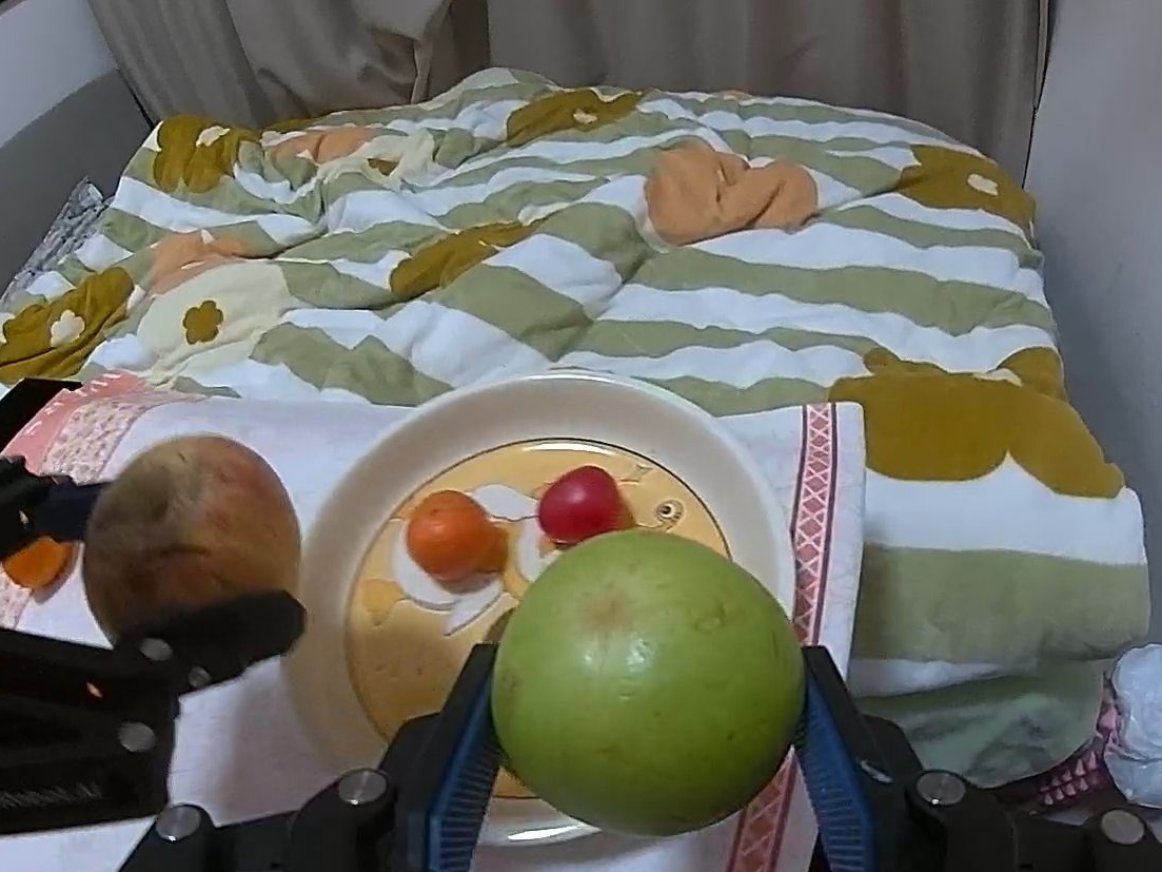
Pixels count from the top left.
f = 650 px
Counting objects from the left edge of the photo, would the smaller orange at pixel (452, 539) be counted before the green fruit at pixel (645, 692)? yes
Sorting objects by depth in ascending order, with depth measured from the camera, which comes first, the green fruit at pixel (645, 692) or the smaller orange at pixel (452, 539)? the green fruit
If the smaller orange at pixel (452, 539) stays put and the green fruit at pixel (645, 692) is nudged so they separate, which way is the green fruit at pixel (645, 692) nudged, left or right, as the camera sees it? right
Using a camera frame where z increases straight out from the lens, is the z value of the green fruit at pixel (645, 692) smaller than that of the smaller orange at pixel (452, 539)? yes
